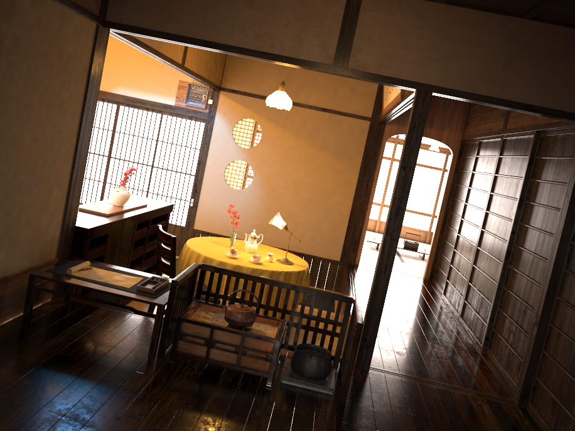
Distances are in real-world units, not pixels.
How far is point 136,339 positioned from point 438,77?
2.68 meters

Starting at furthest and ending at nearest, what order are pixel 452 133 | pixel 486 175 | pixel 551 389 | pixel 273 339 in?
pixel 452 133, pixel 486 175, pixel 551 389, pixel 273 339

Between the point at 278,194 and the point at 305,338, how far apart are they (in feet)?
13.3

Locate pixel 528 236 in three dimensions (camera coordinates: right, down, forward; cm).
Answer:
(198, 17, 457)

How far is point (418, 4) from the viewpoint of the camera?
12.2ft

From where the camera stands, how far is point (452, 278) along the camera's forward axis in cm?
657

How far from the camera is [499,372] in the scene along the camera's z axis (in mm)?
4535

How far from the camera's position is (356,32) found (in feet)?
12.3

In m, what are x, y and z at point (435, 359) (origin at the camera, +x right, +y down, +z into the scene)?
(1.20, 1.17, 4.54)

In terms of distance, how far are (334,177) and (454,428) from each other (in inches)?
187

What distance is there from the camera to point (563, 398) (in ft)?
11.3

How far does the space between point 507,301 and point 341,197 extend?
3.37 metres

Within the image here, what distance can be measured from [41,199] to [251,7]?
192 centimetres

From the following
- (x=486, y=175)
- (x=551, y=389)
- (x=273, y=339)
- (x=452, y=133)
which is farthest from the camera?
(x=452, y=133)

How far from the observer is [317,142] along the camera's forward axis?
7.72 metres

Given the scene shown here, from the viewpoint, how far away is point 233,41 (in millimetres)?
3846

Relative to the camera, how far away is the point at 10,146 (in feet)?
10.4

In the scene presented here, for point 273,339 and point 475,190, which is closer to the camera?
point 273,339

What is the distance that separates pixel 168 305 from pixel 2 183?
1.19m

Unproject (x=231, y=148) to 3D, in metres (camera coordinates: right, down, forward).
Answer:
(-0.79, -0.95, 7.84)

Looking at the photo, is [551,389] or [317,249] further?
[317,249]

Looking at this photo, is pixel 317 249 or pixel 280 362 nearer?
pixel 280 362

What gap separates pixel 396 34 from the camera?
374cm
